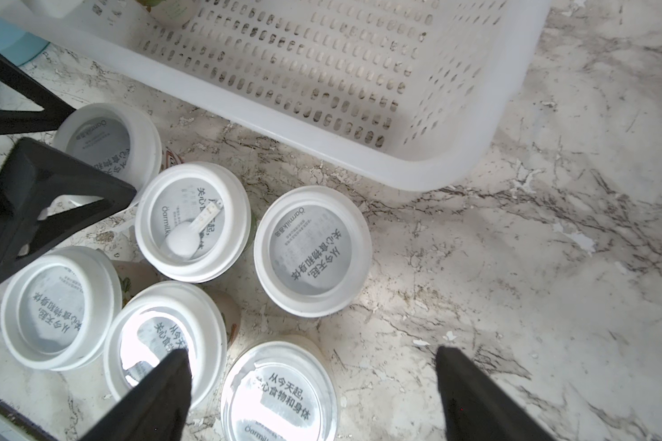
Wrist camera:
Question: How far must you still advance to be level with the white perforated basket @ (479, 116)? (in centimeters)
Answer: Still 8.5cm.

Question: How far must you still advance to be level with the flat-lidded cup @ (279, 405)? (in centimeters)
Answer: Still 4.5cm.

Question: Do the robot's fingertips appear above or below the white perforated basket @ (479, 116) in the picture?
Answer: In the picture, the robot's fingertips are below the white perforated basket @ (479, 116).

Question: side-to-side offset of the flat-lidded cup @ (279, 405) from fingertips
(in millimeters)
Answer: Should be 17mm left.

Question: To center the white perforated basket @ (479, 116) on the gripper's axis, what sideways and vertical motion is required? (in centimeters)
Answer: Move the gripper 8.2cm right and 5.5cm up.

